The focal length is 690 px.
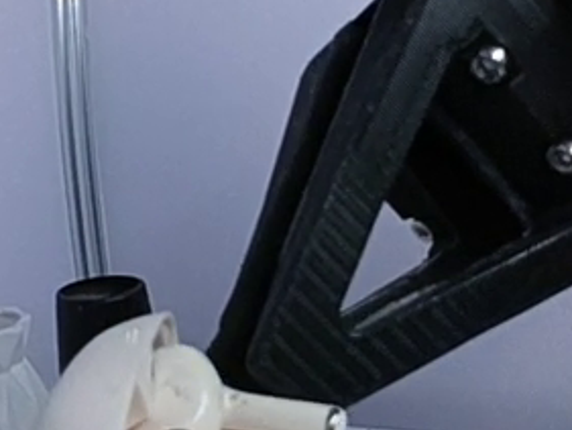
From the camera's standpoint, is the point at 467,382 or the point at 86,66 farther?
the point at 86,66

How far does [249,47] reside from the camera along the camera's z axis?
0.748 meters

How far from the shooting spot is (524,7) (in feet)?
0.367

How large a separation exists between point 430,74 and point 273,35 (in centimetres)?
65.1

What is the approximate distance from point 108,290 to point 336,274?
0.441 meters

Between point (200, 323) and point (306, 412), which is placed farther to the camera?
point (200, 323)

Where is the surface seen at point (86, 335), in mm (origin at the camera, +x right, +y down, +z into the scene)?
(-148, 89, 497)

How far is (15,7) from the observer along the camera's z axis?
0.739 m

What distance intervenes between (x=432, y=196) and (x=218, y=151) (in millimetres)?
657

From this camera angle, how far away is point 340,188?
107 mm

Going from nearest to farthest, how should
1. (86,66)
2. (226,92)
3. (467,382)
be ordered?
(467,382) → (226,92) → (86,66)

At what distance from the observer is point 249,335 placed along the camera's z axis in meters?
0.108

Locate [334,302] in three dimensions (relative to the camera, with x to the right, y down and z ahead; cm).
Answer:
(0.8, 1.4, 10.8)

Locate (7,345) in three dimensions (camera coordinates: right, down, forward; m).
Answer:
(-0.147, 0.068, 0.343)

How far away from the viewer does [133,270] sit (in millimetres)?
855

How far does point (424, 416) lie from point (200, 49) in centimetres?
48.0

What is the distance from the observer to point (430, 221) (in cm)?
14.2

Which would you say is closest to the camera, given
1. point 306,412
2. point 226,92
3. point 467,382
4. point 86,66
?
point 306,412

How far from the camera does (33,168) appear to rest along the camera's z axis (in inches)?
30.51

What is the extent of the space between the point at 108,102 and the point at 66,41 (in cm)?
9.4

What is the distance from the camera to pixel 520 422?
704 mm

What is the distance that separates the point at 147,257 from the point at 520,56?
0.767m

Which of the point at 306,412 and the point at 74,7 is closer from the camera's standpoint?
the point at 306,412
